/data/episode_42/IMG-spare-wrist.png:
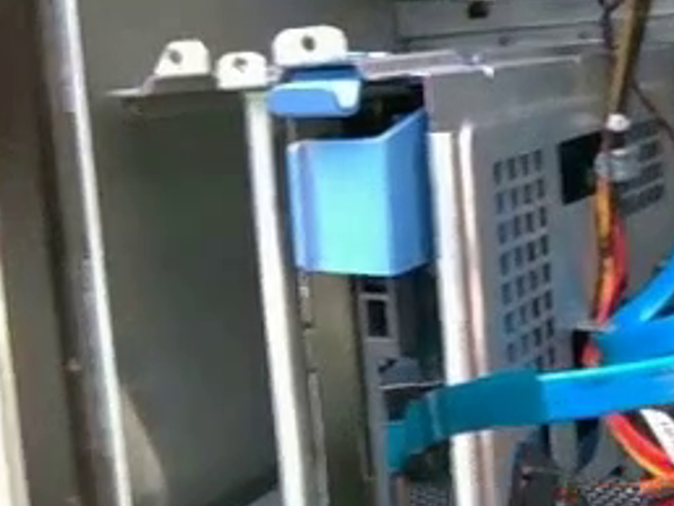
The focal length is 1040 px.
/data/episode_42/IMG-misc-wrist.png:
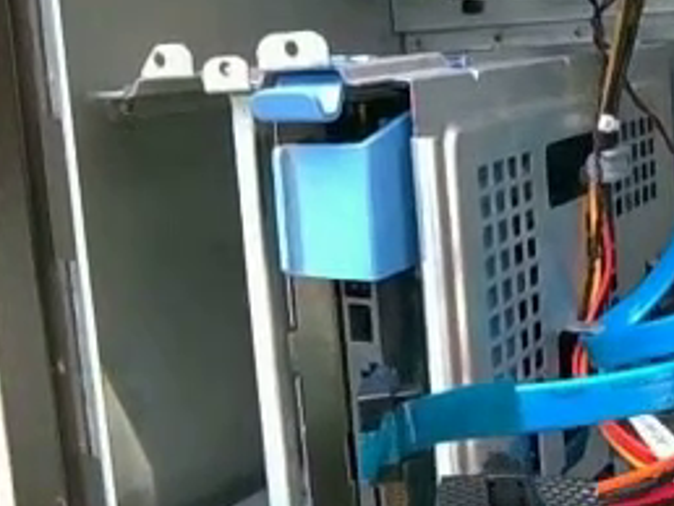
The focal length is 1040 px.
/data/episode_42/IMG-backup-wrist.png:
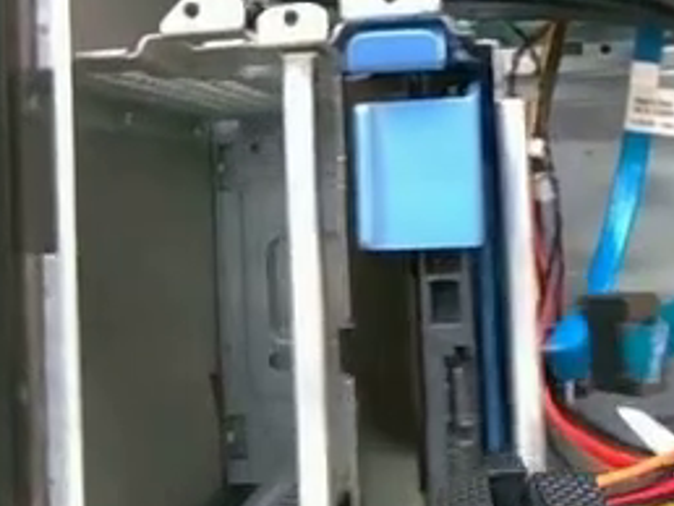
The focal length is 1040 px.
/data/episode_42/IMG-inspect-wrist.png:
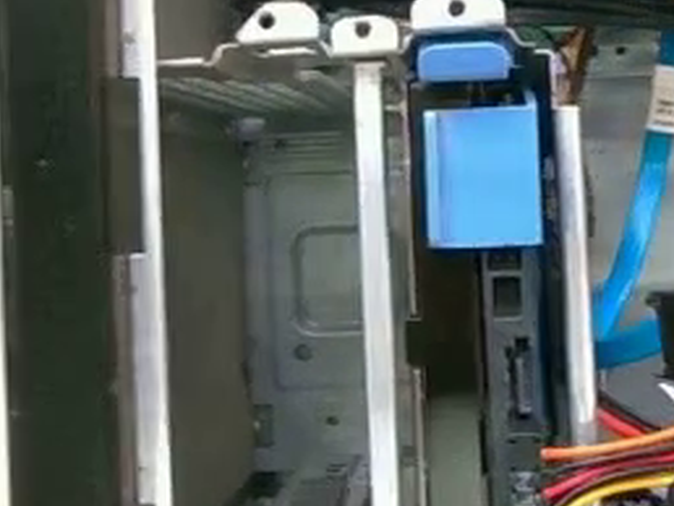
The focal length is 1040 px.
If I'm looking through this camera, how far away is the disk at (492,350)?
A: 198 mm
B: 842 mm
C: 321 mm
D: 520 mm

A

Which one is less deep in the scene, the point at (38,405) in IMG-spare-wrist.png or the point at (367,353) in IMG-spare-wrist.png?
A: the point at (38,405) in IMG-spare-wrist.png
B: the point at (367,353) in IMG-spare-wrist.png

B

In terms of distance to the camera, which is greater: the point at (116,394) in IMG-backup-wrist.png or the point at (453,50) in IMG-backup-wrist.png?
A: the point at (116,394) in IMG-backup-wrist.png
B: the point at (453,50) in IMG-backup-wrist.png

A

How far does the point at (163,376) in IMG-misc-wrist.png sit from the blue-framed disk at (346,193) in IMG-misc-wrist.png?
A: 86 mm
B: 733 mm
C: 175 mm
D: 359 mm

A

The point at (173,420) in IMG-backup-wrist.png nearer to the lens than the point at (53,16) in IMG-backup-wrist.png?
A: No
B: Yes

A

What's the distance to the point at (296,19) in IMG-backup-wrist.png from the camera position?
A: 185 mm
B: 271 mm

A

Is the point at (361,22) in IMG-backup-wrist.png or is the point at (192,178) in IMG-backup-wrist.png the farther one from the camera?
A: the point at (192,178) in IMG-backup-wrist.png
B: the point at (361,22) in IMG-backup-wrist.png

A

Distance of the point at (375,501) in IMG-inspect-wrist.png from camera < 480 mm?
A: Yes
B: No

A

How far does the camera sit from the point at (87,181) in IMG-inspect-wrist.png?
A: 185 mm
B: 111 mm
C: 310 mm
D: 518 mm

A

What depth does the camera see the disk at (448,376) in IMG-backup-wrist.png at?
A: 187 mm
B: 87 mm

A

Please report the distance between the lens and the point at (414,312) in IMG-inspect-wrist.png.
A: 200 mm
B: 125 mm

A

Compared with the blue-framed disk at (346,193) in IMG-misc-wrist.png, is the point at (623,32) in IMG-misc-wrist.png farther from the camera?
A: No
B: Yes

B

